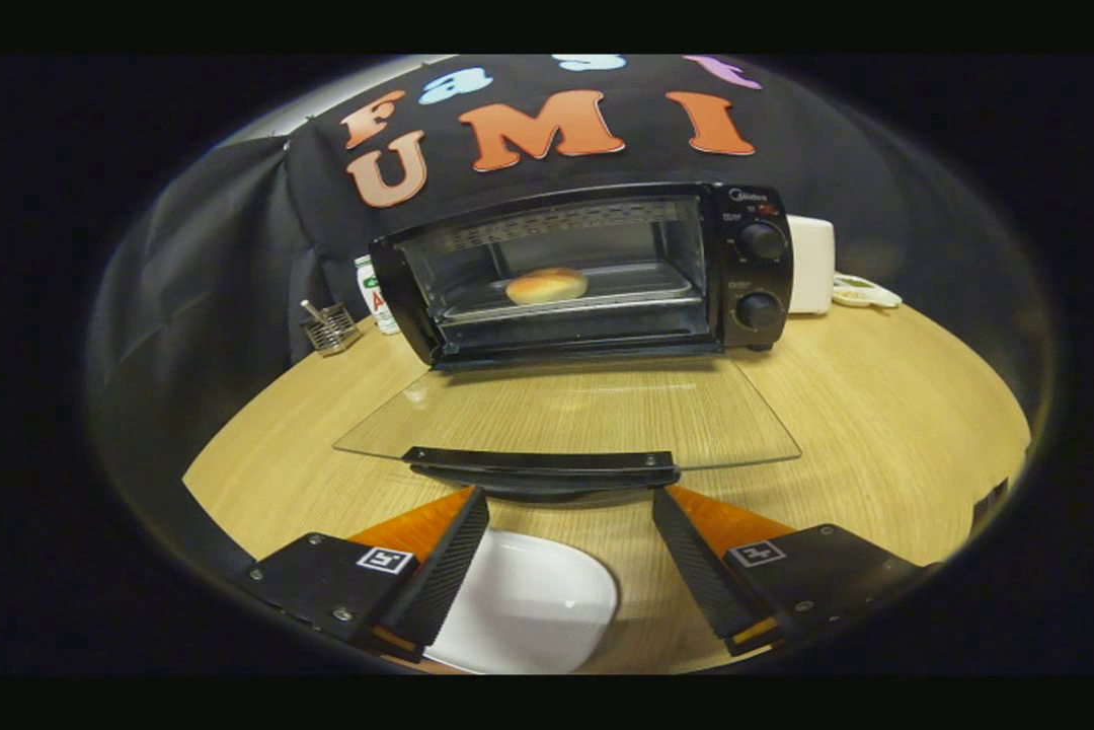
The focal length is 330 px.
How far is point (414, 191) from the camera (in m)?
0.736
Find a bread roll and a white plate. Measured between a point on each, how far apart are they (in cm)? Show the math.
Bread roll: pixel (545, 285), depth ≈ 30.3 cm
White plate: pixel (529, 607), depth ≈ 12.5 cm
Offset in the image plane ≈ 23.1 cm
Depth offset = 30.3 - 12.5 = 17.8 cm
Total distance = √(offset in the image plane² + depth offset²) = √(23.1² + 17.8²) = 29.2 cm
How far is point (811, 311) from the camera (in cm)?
32.1
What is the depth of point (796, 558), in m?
0.063
